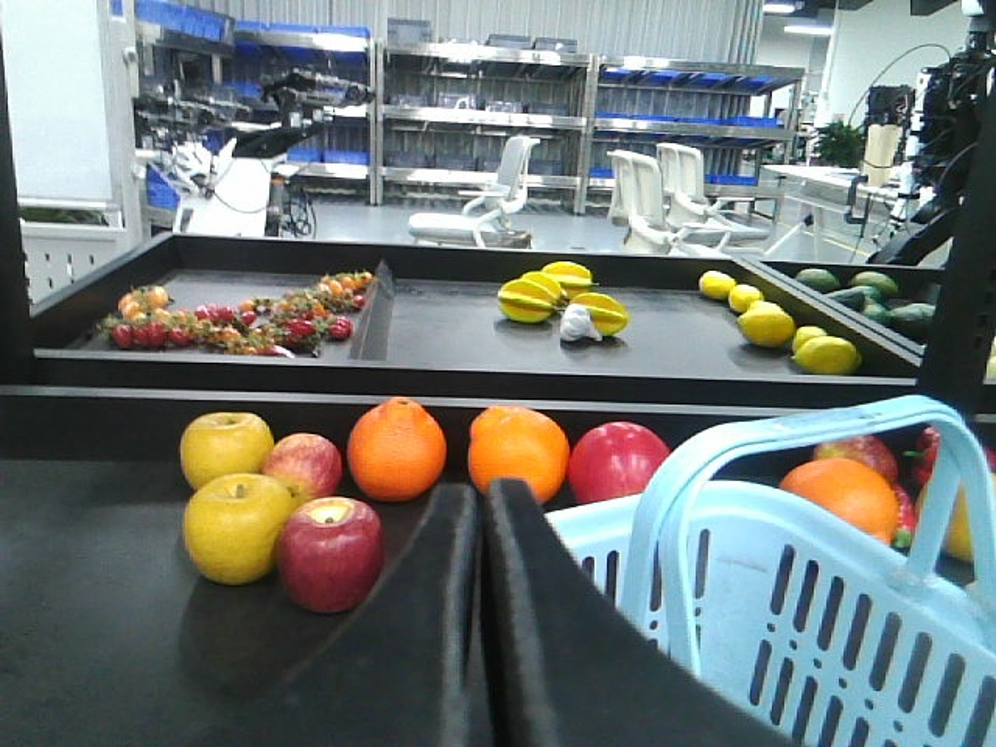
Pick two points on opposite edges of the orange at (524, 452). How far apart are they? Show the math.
True span ~ 8.8 cm
Edges: (471, 444), (567, 460)
Span in pixels = sqrt((567 - 471)**2 + (460 - 444)**2) = 97 px
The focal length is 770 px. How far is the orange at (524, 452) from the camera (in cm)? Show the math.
Depth = focal length * true span / span in pixels = 770 * 8.8 / 97 = 69.9 cm
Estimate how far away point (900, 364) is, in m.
0.988
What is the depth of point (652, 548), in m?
0.278
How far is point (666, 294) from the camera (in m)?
1.511
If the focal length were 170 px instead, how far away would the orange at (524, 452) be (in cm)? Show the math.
Depth = focal length * true span / span in pixels = 170 * 8.8 / 97 = 15.4 cm
